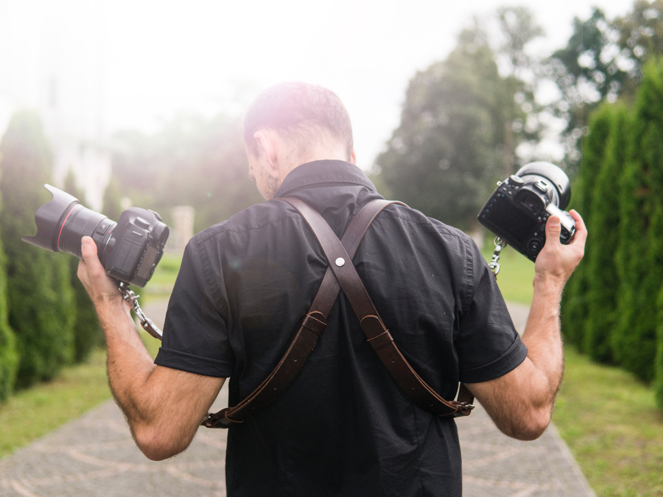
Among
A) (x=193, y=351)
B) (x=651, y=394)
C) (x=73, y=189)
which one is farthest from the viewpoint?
(x=73, y=189)

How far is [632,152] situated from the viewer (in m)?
6.64

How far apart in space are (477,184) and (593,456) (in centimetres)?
2040

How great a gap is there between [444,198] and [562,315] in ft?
48.9

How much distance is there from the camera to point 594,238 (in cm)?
785

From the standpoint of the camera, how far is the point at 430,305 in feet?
4.21

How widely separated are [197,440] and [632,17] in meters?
14.4

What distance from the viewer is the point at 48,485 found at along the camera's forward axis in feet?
12.1

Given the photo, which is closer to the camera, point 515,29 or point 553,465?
point 553,465

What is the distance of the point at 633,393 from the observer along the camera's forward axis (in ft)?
20.0

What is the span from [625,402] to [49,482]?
5.20 metres

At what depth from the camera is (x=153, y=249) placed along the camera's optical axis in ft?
5.22

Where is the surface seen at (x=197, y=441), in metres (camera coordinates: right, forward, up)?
(-1.10, 4.69, -1.59)

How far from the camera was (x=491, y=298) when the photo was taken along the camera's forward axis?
1345 mm

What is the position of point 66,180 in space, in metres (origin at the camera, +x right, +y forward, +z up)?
(-3.55, 7.66, 0.92)

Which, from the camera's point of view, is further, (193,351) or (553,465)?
(553,465)

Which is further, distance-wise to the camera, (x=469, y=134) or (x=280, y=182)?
(x=469, y=134)

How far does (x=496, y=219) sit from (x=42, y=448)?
13.8 feet

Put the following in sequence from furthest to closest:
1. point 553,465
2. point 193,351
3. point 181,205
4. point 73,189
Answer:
point 181,205
point 73,189
point 553,465
point 193,351

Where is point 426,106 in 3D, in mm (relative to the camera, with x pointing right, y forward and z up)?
(4024, 24173, 6030)

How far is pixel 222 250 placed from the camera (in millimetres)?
1274

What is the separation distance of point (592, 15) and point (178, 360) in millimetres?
20757

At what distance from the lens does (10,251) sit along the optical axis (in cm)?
624
